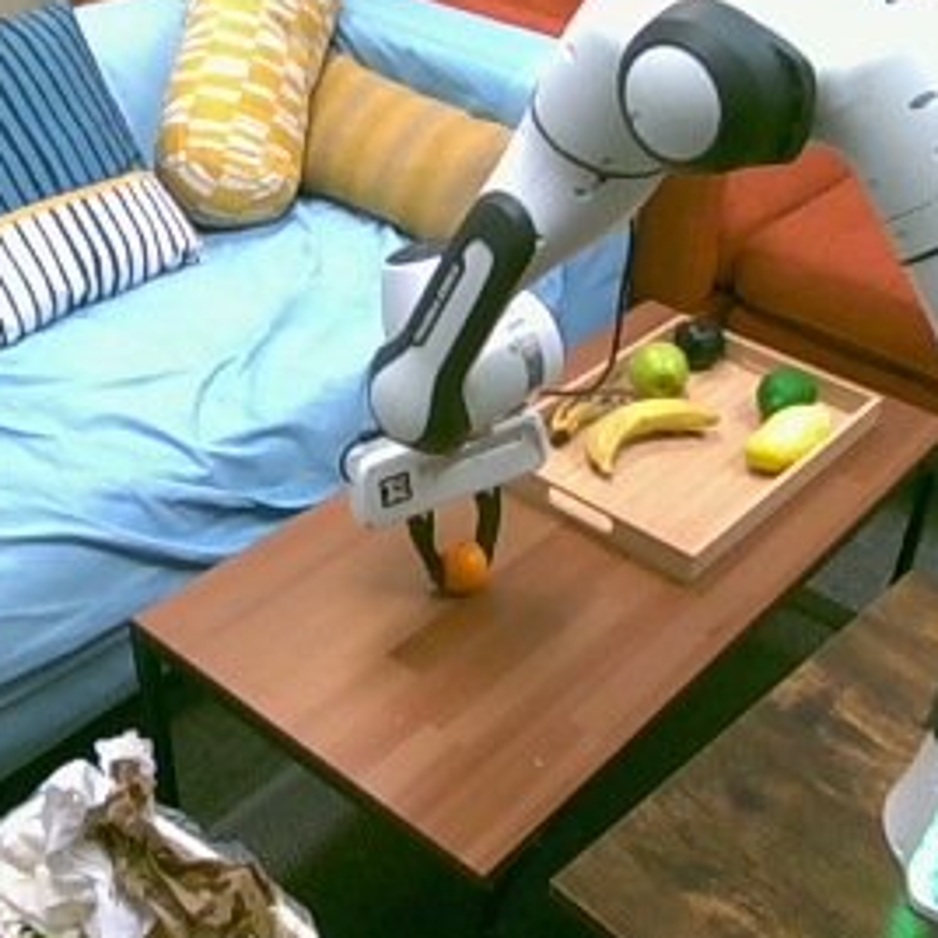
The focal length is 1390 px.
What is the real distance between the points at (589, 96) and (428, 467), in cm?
45.0
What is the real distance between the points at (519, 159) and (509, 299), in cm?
10.2
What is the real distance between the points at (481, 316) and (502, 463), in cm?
31.2
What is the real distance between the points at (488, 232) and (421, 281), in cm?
18.7
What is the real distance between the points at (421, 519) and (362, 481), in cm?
8.6
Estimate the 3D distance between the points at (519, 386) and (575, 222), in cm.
19.3
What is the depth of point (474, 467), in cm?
132.0
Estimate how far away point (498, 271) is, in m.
1.017
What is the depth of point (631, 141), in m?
0.954
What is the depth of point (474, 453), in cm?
131.7
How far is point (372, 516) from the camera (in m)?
1.294
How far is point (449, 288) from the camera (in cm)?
105.2
